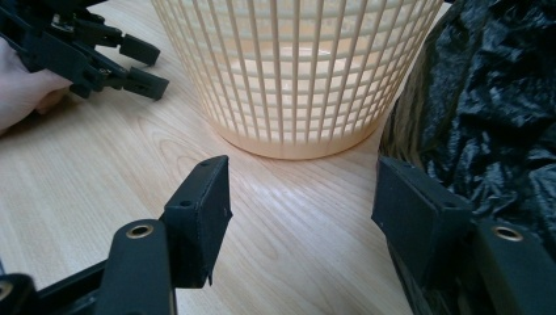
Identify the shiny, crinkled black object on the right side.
It looks like a black plastic bag.
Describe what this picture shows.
A cream plastic lattice basket stands on a light wood-grain surface beside crinkled black plastic, with black gripper jaws in the foreground and another black gripper near a hand at the left.
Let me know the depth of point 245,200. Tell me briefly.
Estimated at 22.1cm.
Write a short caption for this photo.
Plastic basket between gripper jaws
